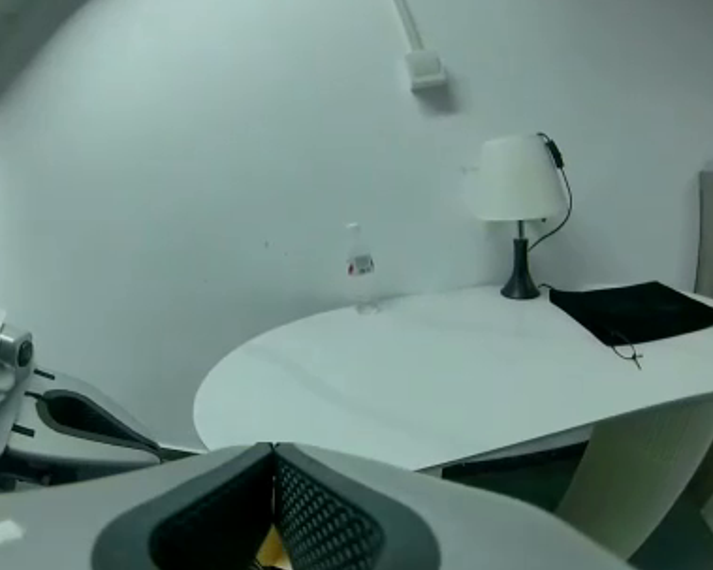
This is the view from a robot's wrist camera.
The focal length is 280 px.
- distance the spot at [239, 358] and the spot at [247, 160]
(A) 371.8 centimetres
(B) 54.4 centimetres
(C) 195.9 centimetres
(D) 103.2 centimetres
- (B) 54.4 centimetres
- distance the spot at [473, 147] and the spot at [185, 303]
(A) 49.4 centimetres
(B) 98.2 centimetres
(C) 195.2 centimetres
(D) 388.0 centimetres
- (B) 98.2 centimetres
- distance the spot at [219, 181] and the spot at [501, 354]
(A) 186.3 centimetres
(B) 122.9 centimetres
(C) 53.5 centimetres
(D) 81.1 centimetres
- (D) 81.1 centimetres
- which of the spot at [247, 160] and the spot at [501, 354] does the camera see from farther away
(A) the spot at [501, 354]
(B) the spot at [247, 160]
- (B) the spot at [247, 160]
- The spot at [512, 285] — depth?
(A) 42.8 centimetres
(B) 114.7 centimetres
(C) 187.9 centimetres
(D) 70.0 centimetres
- (D) 70.0 centimetres
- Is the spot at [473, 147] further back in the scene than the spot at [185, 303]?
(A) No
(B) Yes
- (A) No
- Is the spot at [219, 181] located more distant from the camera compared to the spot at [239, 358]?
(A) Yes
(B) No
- (A) Yes
